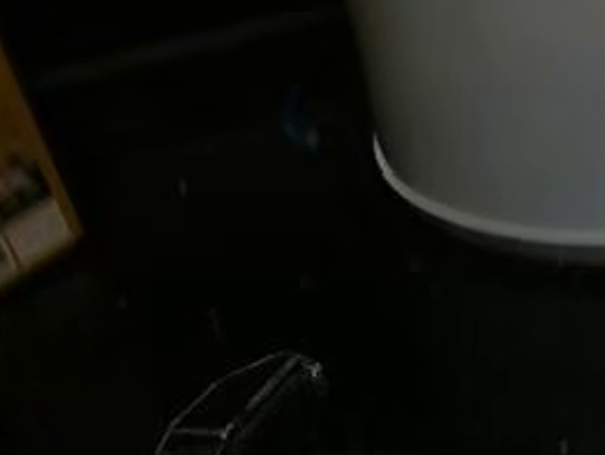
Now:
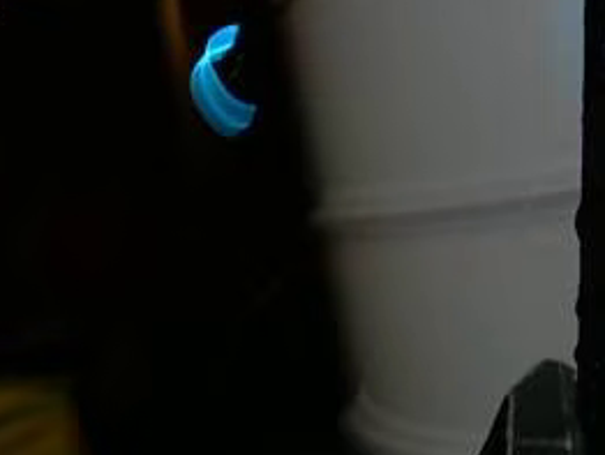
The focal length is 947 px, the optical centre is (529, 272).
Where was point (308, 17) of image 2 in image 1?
out of view
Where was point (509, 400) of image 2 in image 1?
on the gripper
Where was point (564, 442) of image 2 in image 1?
on the gripper
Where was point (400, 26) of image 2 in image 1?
out of view
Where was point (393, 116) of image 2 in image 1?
out of view
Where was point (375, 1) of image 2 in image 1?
out of view
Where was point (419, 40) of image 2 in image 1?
out of view
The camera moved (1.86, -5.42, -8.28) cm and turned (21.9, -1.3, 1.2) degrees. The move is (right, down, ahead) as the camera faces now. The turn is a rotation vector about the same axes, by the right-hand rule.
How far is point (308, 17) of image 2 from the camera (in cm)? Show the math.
Same point in image 1: out of view, so can't triangulate
Estimated depth ≈ 38.3 cm
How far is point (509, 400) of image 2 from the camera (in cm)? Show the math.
Same point in image 1: it moves with the camera, so can't triangulate
Estimated depth ≈ 9.5 cm
